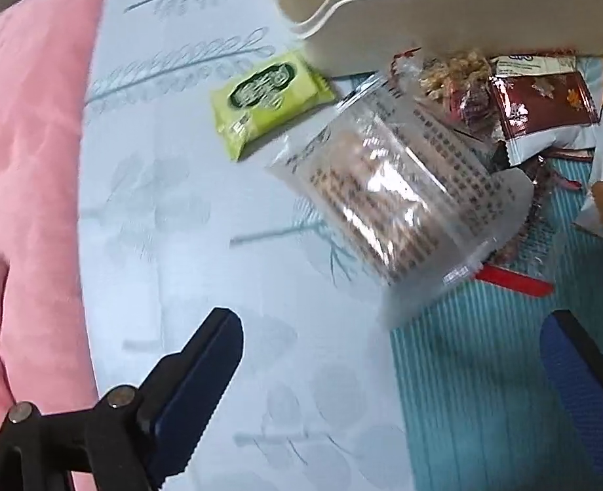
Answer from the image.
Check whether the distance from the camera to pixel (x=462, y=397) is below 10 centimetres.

No

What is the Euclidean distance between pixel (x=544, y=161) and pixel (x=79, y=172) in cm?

32.2

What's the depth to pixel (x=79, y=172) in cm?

27.2

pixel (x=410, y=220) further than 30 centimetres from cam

No

